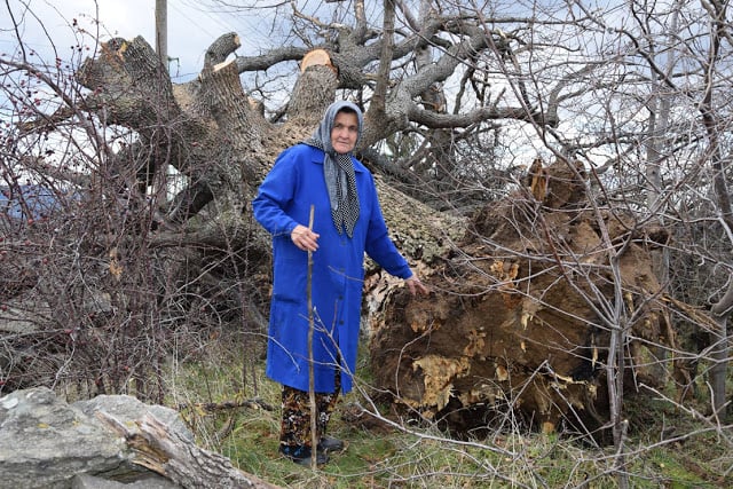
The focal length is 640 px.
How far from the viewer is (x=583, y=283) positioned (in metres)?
3.47

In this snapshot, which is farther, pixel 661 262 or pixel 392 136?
pixel 392 136

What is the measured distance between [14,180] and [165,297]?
107 centimetres

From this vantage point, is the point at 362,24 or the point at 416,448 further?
the point at 362,24

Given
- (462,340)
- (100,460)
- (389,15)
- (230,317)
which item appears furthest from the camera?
(230,317)

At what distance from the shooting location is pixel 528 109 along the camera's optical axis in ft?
7.69

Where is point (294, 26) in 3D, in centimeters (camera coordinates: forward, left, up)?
(1012, 113, 344)

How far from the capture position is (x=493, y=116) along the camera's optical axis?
688 centimetres

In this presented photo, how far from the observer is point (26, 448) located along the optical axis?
2.28m

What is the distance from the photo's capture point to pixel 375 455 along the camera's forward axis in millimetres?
3631

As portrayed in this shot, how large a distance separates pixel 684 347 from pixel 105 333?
4.55 m

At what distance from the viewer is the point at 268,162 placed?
5.78 metres

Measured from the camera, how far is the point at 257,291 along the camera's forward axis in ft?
17.7

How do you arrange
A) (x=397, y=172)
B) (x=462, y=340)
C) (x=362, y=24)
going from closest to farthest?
(x=462, y=340), (x=397, y=172), (x=362, y=24)

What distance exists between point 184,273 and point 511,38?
353 centimetres

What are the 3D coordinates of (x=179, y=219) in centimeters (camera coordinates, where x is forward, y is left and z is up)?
(586, 172, 23)

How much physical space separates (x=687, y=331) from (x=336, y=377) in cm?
342

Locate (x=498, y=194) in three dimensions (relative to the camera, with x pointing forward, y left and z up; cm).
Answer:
(330, -68, 26)

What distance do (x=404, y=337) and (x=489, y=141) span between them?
13.8 ft

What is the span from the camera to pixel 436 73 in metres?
8.68

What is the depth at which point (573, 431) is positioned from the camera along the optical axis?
3.80 metres

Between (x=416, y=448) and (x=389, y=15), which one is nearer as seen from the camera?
(x=416, y=448)

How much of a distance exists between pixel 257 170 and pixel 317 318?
2.84m
